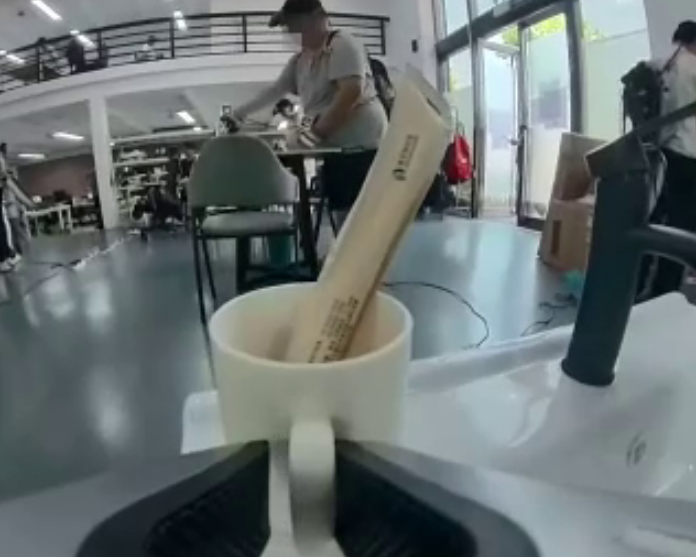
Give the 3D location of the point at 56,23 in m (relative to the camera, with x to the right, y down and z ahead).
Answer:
(-5.627, -5.198, 4.147)

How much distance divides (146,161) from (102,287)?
4.090 m

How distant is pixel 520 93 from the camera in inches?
136.80

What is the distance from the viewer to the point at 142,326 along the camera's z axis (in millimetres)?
1417

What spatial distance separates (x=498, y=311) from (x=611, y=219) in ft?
4.911

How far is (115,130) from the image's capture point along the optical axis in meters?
5.610

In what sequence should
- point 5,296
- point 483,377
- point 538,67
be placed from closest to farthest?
point 483,377 → point 5,296 → point 538,67

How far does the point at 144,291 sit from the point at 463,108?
4.816 metres

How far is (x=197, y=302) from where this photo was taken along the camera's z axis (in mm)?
1718

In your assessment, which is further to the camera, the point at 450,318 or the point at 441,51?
the point at 441,51

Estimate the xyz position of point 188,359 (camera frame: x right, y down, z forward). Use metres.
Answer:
(-0.601, 0.312, 1.151)

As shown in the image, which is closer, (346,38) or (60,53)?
(346,38)

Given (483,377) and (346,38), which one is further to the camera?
(346,38)

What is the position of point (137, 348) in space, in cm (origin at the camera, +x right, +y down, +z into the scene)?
(-87.9, 29.9, 121.8)

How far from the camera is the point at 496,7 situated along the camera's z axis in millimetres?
3353

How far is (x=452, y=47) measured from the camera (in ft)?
14.524

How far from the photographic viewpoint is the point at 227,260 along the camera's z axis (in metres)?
2.494

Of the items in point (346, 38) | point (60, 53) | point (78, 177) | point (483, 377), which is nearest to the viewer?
point (483, 377)

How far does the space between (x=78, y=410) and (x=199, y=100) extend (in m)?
6.238

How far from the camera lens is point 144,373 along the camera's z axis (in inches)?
41.58

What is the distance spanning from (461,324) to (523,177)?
3041mm

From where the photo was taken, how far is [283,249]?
221.7cm

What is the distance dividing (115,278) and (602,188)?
279.4cm
